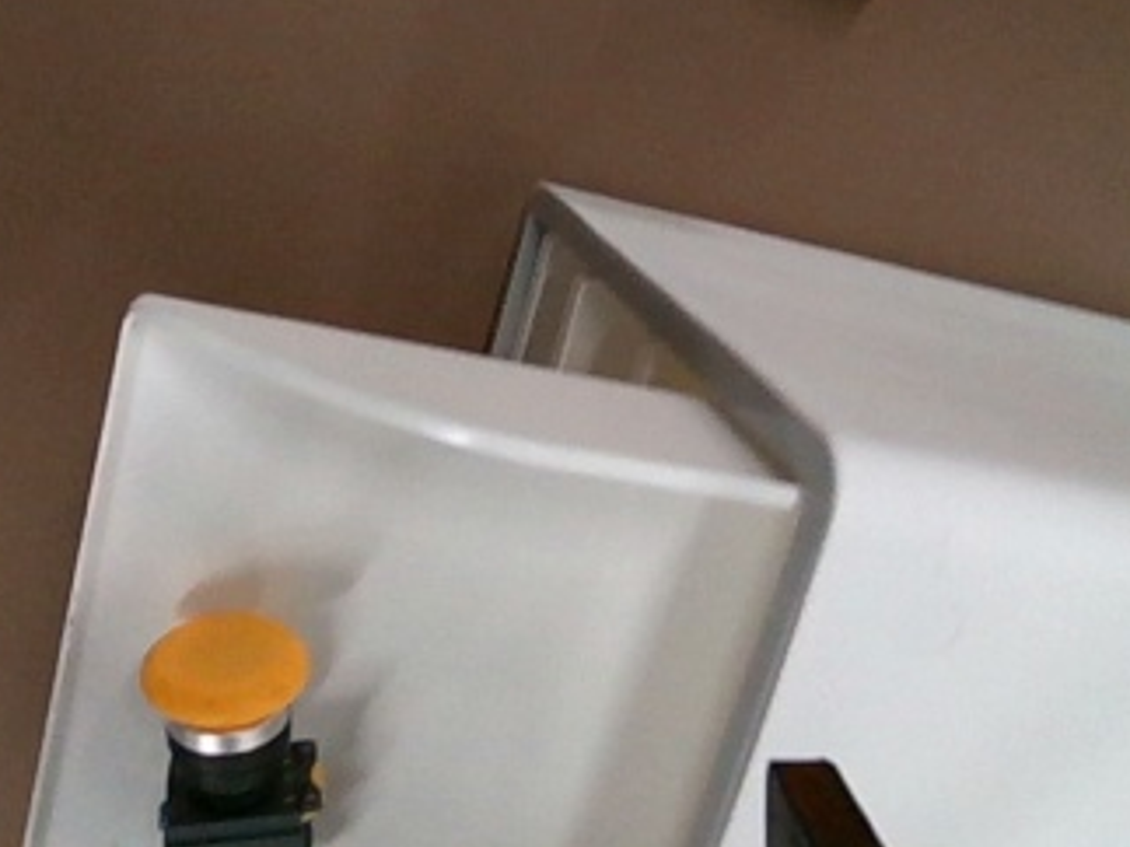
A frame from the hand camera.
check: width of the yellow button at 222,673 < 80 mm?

yes

